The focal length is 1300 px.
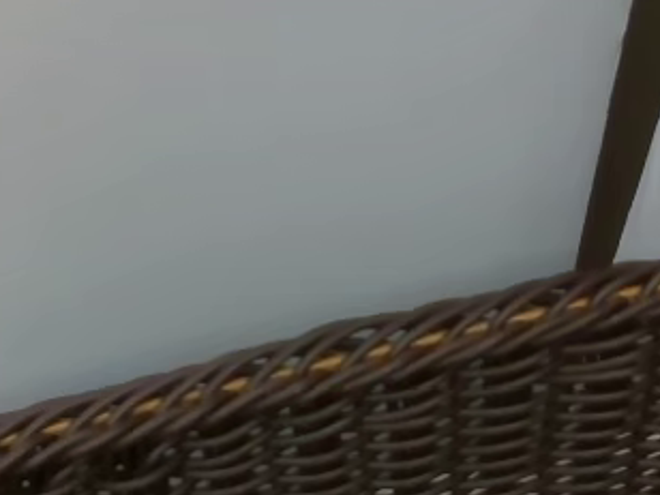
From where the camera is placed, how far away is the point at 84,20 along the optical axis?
25.4 centimetres

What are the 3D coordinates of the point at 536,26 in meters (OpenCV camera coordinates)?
(0.045, -0.047, 0.289)

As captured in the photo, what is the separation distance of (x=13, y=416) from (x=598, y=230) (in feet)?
0.516

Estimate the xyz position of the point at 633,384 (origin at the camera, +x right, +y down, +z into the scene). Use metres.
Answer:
(0.072, 0.032, 0.309)

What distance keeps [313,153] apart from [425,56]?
0.034 metres

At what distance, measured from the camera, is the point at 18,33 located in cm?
25.2

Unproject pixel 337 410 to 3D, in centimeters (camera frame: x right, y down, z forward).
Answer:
(0.2, 3.6, 28.9)

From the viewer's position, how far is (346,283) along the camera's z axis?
339 mm

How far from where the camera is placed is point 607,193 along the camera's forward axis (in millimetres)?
333

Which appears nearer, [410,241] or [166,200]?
[166,200]

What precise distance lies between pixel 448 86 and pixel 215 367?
0.082 meters

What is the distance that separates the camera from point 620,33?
29.9 cm

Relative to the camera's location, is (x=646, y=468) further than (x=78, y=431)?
Yes

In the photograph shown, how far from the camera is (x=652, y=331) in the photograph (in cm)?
30.1

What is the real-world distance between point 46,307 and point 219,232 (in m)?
0.047

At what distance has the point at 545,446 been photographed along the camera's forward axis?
31.4 cm

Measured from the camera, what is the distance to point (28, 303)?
31.4cm

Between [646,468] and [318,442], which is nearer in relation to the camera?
[318,442]

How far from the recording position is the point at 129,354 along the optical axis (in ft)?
1.106

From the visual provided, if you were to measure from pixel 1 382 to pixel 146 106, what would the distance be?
3.79 inches

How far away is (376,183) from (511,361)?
0.054m
